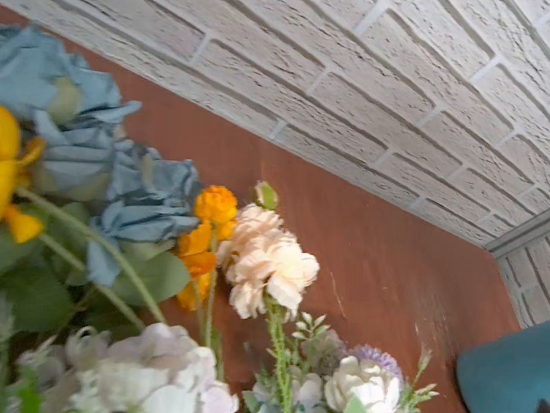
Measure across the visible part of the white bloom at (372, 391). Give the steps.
Physical size ≈ 5.4 cm
Endpoints: (329, 379), (399, 399)
Size in pixels = √((399 − 329)² + (399 − 379)²) = 73 px
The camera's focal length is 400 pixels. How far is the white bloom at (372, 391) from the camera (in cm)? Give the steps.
Depth = focal length × physical size ÷ size in pixels = 400 × 5.4 ÷ 73 = 29.6 cm
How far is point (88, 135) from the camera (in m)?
0.228
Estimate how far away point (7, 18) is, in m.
0.357
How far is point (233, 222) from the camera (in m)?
0.347
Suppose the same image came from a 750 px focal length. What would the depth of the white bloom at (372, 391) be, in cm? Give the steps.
Depth = focal length × physical size ÷ size in pixels = 750 × 5.4 ÷ 73 = 55.5 cm
